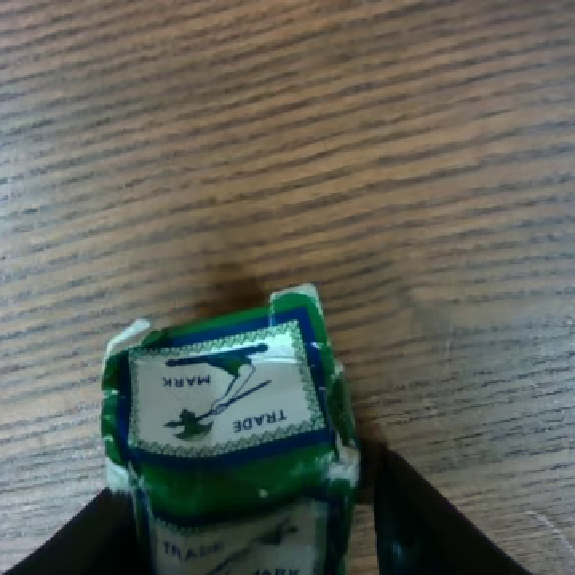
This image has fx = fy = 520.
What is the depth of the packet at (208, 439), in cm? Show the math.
Physical size ≈ 3.3 cm
Opposite edges: (105, 449), (353, 425)
Size in the image = √((353 − 105)² + (449 − 425)²) = 249 px
Depth = focal length × physical size / size in the image = 520 × 3.3 / 249 = 6.9 cm
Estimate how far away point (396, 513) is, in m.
0.078
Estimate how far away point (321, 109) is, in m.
0.078
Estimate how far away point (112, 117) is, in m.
0.079
